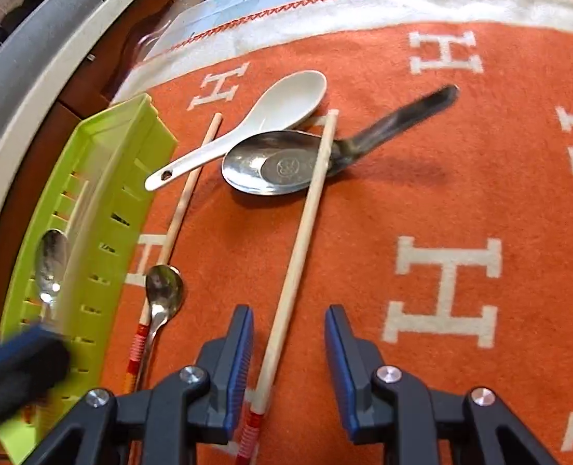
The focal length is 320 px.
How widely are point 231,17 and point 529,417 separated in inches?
16.50

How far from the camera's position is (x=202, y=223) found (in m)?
0.18

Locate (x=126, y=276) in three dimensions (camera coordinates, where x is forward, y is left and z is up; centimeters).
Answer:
(19.3, 10.7, -2.9)

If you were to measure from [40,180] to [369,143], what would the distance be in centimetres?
41.7

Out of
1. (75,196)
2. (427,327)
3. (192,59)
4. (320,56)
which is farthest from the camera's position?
(192,59)

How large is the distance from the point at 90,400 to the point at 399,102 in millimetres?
187

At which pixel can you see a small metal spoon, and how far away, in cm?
(164, 290), 15.9 cm

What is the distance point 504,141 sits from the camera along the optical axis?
0.403 feet

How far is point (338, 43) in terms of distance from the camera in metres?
0.20

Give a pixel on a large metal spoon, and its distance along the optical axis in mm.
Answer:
(272, 168), 161 mm

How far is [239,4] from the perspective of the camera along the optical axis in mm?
314

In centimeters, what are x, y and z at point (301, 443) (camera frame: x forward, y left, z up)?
(11.1, -0.6, -8.8)

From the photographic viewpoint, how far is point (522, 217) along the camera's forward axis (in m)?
0.11

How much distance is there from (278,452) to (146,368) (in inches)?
3.51

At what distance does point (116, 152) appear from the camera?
17.3cm

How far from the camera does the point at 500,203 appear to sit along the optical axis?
0.376ft

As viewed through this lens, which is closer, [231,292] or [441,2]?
[231,292]

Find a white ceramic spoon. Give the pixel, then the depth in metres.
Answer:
(256, 118), 0.183 metres

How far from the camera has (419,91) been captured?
154 mm

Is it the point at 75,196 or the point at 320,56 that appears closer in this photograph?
the point at 320,56
